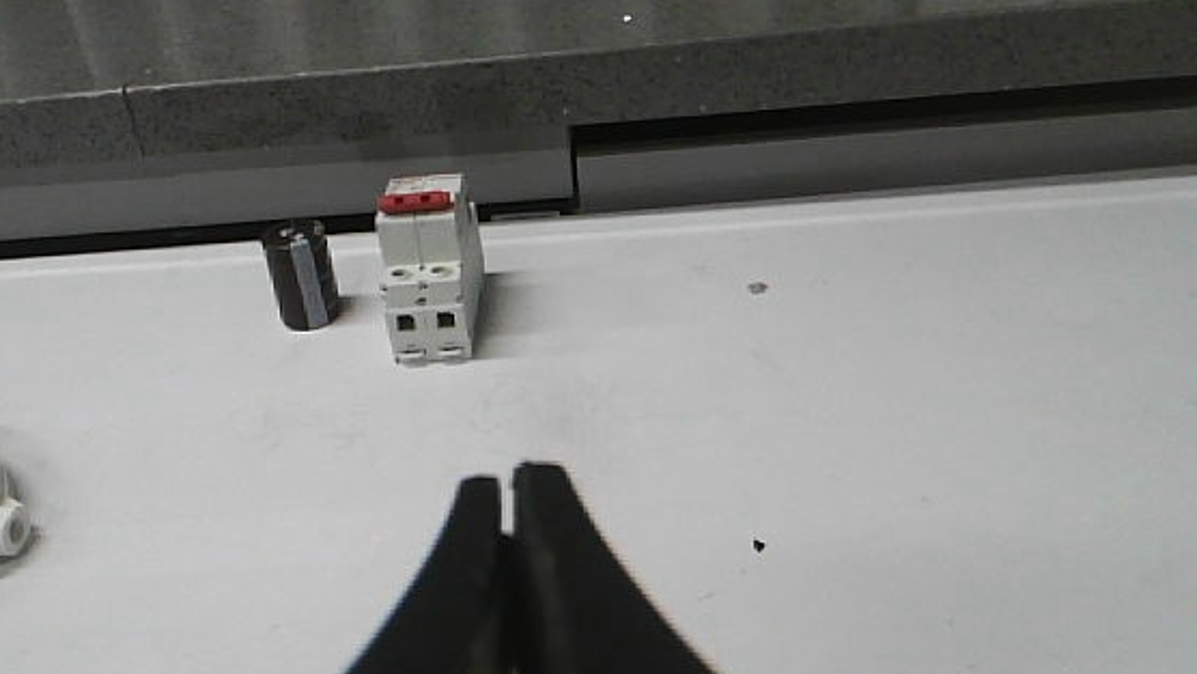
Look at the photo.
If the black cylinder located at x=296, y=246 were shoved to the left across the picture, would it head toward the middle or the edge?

the edge

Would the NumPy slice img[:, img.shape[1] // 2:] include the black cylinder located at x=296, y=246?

no

